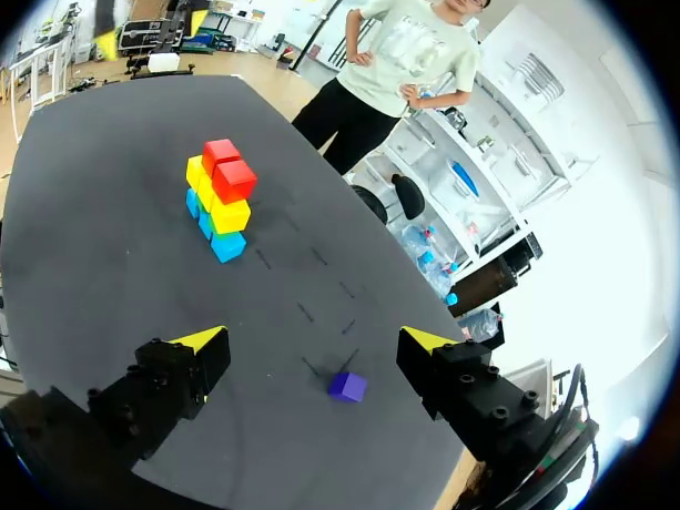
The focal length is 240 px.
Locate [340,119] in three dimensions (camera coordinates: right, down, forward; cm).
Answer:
(0.9, -56.1, 85.5)

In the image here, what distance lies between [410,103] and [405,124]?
1.835 feet

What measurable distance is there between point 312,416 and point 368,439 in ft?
0.316

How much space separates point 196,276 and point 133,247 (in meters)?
0.091

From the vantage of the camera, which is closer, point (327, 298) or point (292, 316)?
point (292, 316)

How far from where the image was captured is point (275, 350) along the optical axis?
0.248 metres

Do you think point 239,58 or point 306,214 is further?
point 239,58

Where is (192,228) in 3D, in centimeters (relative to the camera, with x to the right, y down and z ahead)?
(-18.8, -3.3, 25.7)

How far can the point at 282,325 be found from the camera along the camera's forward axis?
0.884 ft

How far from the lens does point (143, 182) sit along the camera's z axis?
235mm

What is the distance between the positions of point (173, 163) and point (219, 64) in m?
3.136

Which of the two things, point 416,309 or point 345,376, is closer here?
point 345,376

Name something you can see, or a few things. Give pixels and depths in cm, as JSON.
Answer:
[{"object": "purple cube", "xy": [346, 385], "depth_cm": 24.2}]

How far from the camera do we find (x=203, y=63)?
71.32 inches

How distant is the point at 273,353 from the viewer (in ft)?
0.805

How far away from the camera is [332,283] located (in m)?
0.349

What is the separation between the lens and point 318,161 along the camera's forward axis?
50.8 centimetres

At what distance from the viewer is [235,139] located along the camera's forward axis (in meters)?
0.389
